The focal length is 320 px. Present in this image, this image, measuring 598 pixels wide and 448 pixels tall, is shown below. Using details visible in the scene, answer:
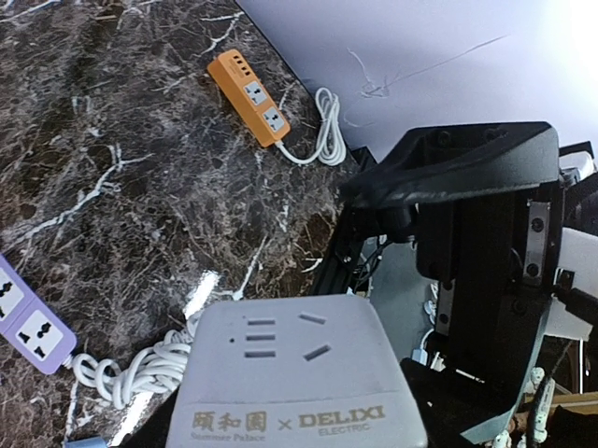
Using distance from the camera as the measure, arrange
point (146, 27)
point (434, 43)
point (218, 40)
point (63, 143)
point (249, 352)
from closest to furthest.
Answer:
point (249, 352) < point (63, 143) < point (146, 27) < point (218, 40) < point (434, 43)

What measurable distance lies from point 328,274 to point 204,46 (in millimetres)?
429

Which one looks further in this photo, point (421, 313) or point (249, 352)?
point (421, 313)

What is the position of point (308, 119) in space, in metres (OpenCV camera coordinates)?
(0.034, -0.202, 0.592)

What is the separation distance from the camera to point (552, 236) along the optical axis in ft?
0.338

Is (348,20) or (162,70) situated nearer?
(162,70)

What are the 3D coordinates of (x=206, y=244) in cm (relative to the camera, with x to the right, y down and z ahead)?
(-10.4, 2.3, 38.6)

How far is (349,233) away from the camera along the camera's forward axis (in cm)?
59.6

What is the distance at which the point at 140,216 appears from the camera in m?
0.329

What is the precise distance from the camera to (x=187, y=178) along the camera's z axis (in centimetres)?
38.1

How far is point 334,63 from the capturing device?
59.9 centimetres

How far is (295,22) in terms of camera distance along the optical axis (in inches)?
21.68

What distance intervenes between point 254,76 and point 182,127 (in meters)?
0.149

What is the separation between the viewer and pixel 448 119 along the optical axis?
604mm

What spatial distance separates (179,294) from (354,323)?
0.303 meters

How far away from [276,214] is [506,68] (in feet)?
1.700

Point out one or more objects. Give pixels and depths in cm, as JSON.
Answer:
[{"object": "white socket block", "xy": [290, 373], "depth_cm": 6.9}]

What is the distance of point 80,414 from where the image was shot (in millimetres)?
232
